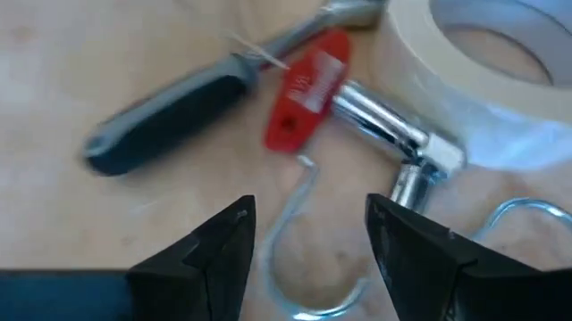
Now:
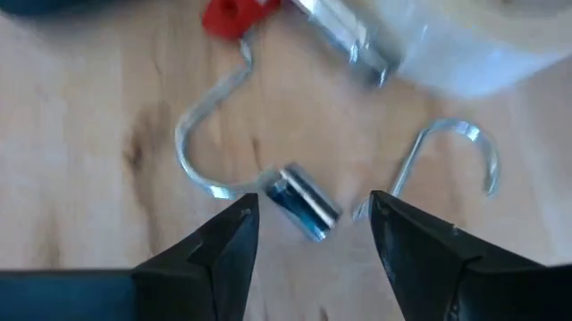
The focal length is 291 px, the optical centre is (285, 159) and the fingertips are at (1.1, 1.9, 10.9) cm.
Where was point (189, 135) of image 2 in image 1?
[273, 258]
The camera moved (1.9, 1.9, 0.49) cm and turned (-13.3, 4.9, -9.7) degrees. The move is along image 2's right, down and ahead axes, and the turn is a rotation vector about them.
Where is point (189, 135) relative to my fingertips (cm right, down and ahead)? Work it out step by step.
Same point in image 1: (273, 258)
Lens distortion: small
Without the rotation = (273, 258) rotated by (13.3, -4.9, 9.7) degrees = (239, 182)
Parallax in x = 239 - 189 = 50 px
Pixels from centre = 239 - 285 = -46 px
Depth = (focal length * move right - pixels from centre * move ahead) / parallax = (291 * 1.9 - (-46) * 0.49) / 50 = (552.9 - (-22.54)) / 50 = 575.44 / 50 = 11.5 cm
Right of the camera = (x - centre x) * depth / focal length = (189 - 285) * 11.5 / 291 = -3.8 cm
Down from the camera = (y - centre y) * depth / focal length = (135 - 159) * 11.5 / 291 = -0.9 cm
From the fingertips = (right, down, depth) - fingertips = (-3.8, -0.9, 11.5) - (1.1, 1.9, 10.9) = (-4.9, -2.8, 0.6) cm
Is that point where the fingertips would close? no
